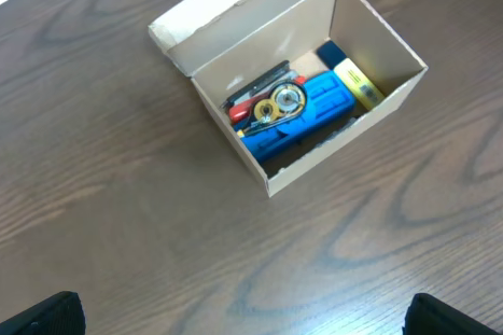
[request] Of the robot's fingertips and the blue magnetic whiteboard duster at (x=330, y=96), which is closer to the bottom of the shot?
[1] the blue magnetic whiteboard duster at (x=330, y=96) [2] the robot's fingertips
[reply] [2] the robot's fingertips
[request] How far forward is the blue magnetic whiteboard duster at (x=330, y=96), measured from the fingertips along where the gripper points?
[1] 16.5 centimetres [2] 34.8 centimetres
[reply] [2] 34.8 centimetres
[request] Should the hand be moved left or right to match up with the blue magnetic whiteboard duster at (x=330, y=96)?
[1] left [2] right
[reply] [2] right
